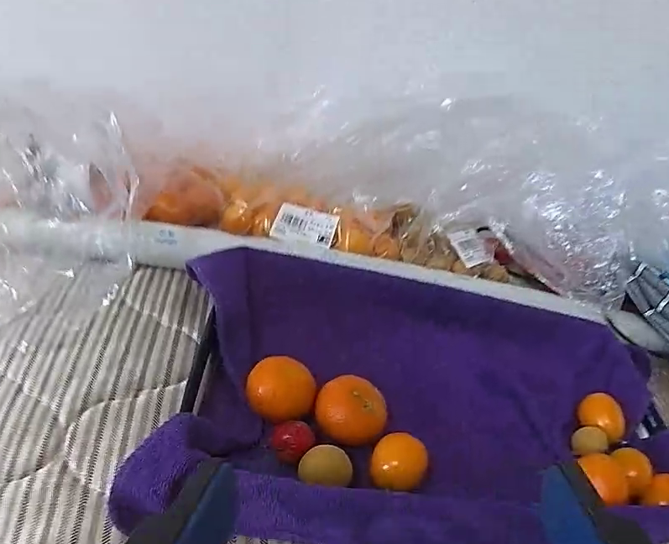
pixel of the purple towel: (448, 353)
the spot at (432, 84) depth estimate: 20 in
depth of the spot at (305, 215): 18 in
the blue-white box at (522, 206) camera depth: Not in view
